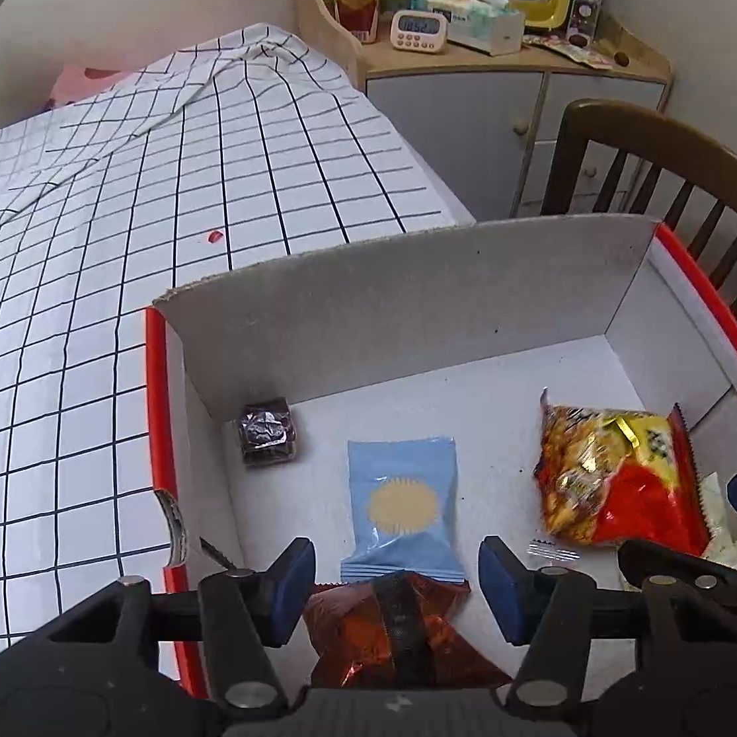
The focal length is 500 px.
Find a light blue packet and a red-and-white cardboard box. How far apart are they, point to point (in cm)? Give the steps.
Light blue packet: pixel (396, 537), depth ≈ 23.2 cm
Red-and-white cardboard box: pixel (426, 334), depth ≈ 27.6 cm
Difference across the image ≈ 10.6 cm
Depth difference = 27.6 - 23.2 = 4.4 cm
Total distance = √(difference across the image² + depth difference²) = √(10.6² + 4.4²) = 11.5 cm
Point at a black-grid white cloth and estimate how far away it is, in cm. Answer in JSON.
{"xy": [238, 153], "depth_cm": 44.1}
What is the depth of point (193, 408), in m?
0.232
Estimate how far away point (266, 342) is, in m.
0.241
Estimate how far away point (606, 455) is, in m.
0.215
